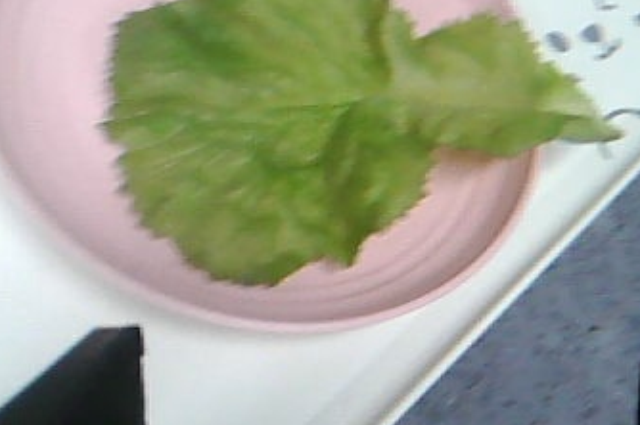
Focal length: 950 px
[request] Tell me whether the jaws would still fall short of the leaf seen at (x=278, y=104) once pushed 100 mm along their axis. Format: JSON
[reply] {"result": true}
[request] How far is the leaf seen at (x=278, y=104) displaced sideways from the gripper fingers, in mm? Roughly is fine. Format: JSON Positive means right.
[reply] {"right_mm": -33}
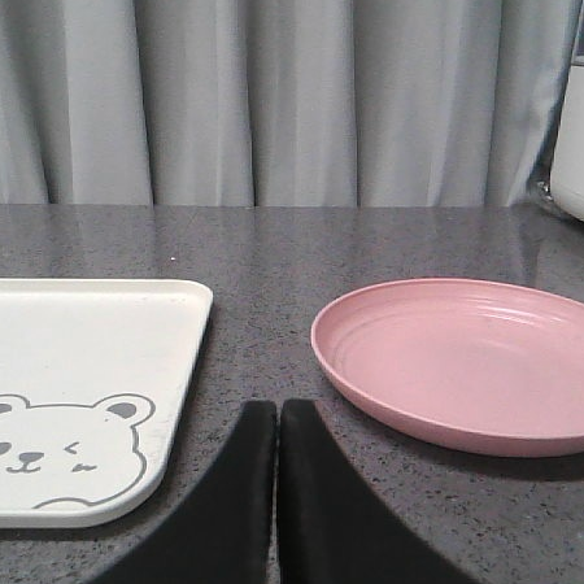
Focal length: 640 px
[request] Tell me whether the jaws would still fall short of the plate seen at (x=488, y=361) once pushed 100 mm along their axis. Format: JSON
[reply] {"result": true}
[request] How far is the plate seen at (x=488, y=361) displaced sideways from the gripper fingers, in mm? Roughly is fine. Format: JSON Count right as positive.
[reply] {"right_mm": 131}
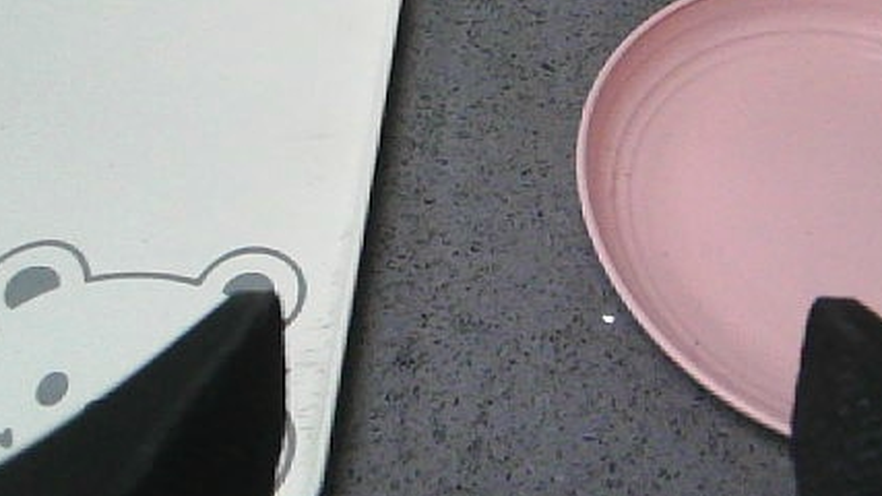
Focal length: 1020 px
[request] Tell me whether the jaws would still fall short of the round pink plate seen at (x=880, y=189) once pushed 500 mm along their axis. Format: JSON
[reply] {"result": false}
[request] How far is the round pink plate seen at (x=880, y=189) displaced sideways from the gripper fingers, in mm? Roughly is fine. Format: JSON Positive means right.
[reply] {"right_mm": 121}
